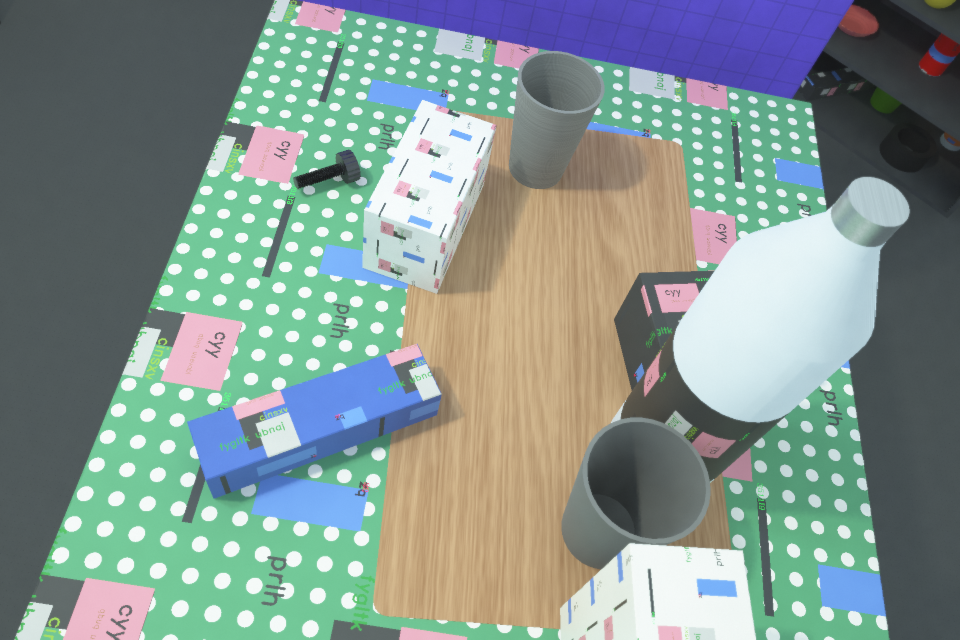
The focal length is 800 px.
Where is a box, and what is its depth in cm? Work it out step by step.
Pixel: (313, 419)
Edges: (199, 460), (431, 373)
Span in pixels = sqrt((431 - 199)**2 + (460 - 373)**2) = 248 px
Actual span ~ 17.4 cm
Distance from the camera = focal length * actual span / span in pixels = 800 * 17.4 / 248 = 56.1 cm
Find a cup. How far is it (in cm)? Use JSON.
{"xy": [634, 491], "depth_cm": 58.7}
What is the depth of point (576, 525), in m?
0.541
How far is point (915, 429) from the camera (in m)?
1.480
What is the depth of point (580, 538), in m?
0.546
